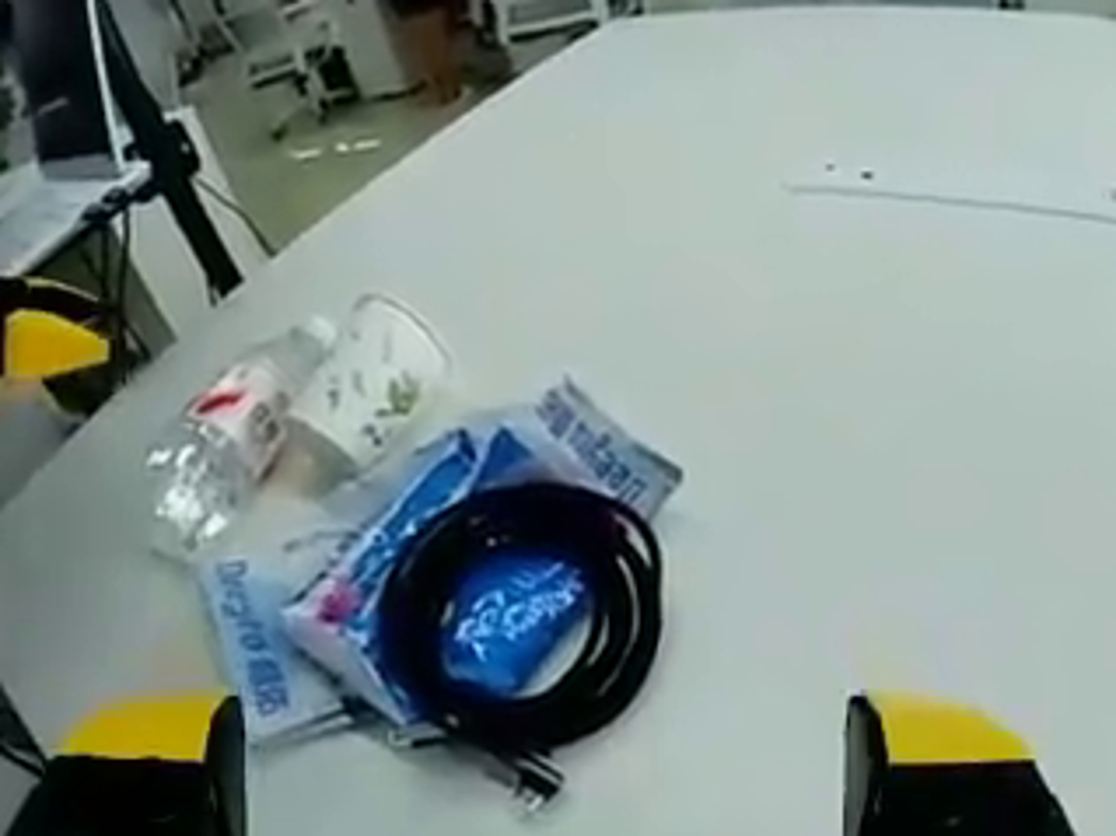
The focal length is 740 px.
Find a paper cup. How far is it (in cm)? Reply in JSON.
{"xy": [386, 369], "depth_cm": 37.3}
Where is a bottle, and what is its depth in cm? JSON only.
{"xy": [215, 456], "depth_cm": 38.1}
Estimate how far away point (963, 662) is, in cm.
21.3
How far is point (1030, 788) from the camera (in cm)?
6.6
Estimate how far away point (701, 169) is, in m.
0.573
